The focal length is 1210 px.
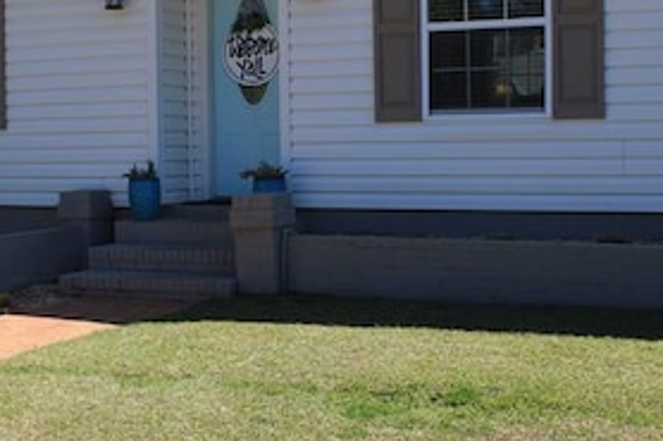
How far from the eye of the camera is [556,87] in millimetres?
9709

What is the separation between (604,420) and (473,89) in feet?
16.1

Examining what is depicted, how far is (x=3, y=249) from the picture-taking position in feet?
33.4

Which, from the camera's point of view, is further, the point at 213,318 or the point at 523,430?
the point at 213,318

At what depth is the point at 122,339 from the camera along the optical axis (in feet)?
26.3

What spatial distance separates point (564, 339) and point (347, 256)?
2.38 metres

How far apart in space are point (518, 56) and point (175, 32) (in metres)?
3.48

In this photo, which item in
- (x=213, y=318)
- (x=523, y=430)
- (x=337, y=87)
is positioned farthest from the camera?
(x=337, y=87)

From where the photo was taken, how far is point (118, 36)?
11.5 metres

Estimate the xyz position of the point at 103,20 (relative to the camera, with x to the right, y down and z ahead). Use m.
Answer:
(-2.16, -1.91, 11.55)

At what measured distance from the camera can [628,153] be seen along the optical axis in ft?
31.5

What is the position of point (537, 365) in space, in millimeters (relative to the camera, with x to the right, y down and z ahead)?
(1158, 815, 6818)

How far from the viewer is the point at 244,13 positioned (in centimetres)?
1167

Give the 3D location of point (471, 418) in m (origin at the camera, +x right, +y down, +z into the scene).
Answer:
(0.66, 0.94, 5.78)

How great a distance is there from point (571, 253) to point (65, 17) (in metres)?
5.72

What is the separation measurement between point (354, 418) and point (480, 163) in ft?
15.0

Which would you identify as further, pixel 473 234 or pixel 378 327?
pixel 473 234

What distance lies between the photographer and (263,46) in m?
11.6

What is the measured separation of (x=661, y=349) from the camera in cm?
715

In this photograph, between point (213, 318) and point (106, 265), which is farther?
point (106, 265)

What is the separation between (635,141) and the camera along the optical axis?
9.55m

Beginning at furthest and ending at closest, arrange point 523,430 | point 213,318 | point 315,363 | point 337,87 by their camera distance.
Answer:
point 337,87, point 213,318, point 315,363, point 523,430

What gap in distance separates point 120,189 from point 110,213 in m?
0.28
